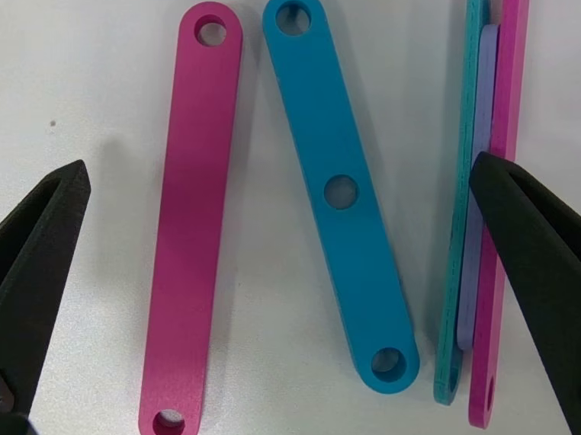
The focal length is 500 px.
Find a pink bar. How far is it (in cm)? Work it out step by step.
Location: (206, 65)
Opposite edges: (158, 223), (220, 230)
Apparent span = √((220 − 158)² + (230 − 223)²) = 62 px
True span ≈ 1.8 cm
Distance = focal length × true span ÷ apparent span = 500 × 1.8 ÷ 62 = 14.5 cm
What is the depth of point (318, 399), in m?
0.145
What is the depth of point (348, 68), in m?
0.145
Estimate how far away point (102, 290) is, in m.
0.147
